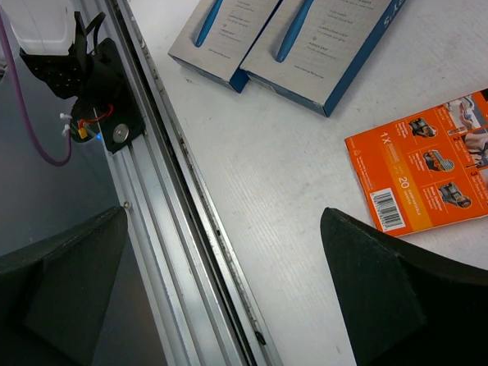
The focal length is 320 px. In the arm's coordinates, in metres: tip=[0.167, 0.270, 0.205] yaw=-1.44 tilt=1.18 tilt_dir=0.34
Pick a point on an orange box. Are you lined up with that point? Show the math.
Orange box: at (421, 164)
Spot straight below the gripper: (312, 233)
Error right in the picture ≈ 0.101 m
Error up in the picture ≈ 0.053 m
Picture right, in the arm's axes = (cos(yaw), sin(yaw)) = (cos(-1.44), sin(-1.44)) = (0.130, -0.991)
Picture up, in the arm's axes = (-sin(yaw), cos(yaw)) = (0.991, 0.130)
Move = error right × picture right + error up × picture up = 0.101 × (0.130, -0.991) + 0.053 × (0.991, 0.130) = (0.066, -0.093) m
Target = tip + move = (0.167, 0.270) + (0.066, -0.093) = (0.233, 0.177) m
Length of the move = √(0.066² + (-0.093)²) = 0.114 m
Lined up (within 0.02 m)? 0.114 ≥ 0.02, so no
